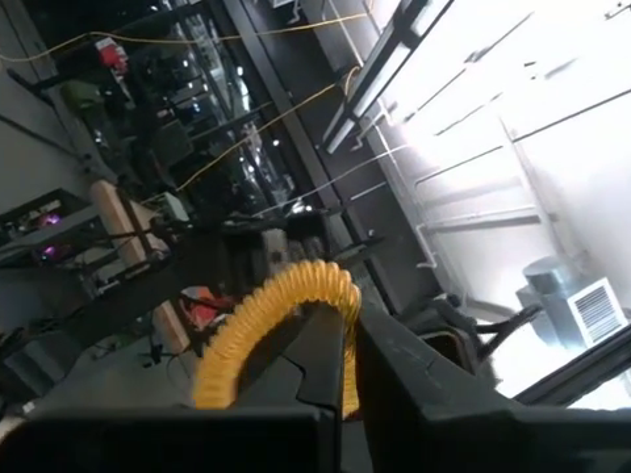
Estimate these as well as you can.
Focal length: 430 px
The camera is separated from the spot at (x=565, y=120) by 99in.
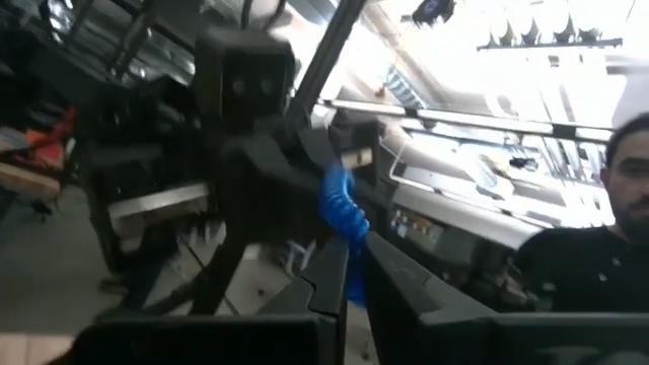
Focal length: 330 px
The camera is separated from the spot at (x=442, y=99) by 131in.
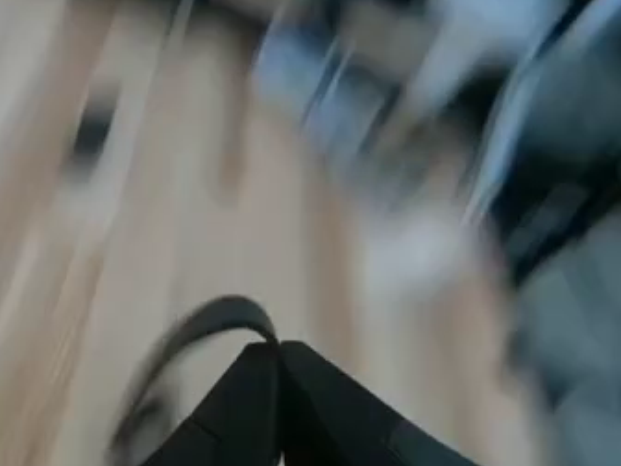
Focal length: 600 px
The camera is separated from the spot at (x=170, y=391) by 12in.
